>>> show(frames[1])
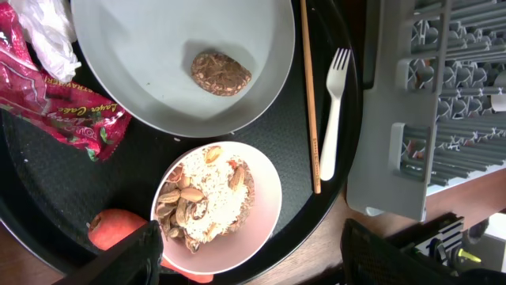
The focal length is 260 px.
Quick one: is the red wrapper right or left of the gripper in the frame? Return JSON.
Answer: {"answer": "left"}
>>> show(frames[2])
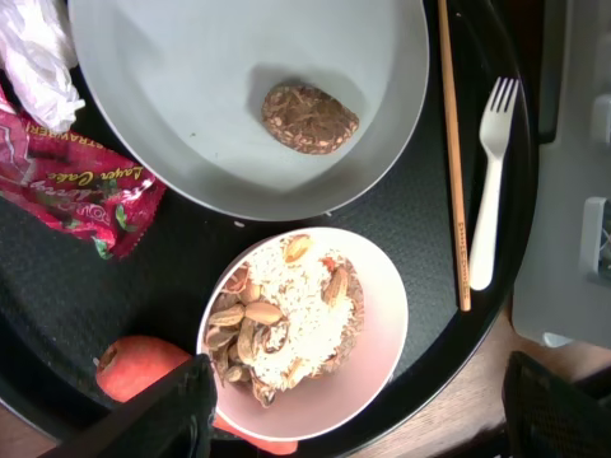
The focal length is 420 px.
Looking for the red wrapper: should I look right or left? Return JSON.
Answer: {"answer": "left"}
